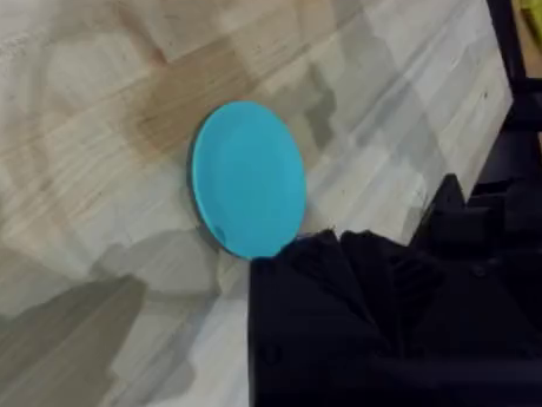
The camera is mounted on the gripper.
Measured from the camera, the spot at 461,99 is 66.9 centimetres away.
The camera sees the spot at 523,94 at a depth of 126.6 centimetres.
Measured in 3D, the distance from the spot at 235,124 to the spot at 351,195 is 16.2 centimetres.
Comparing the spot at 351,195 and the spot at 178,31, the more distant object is the spot at 351,195.
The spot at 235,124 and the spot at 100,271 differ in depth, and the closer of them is the spot at 100,271.
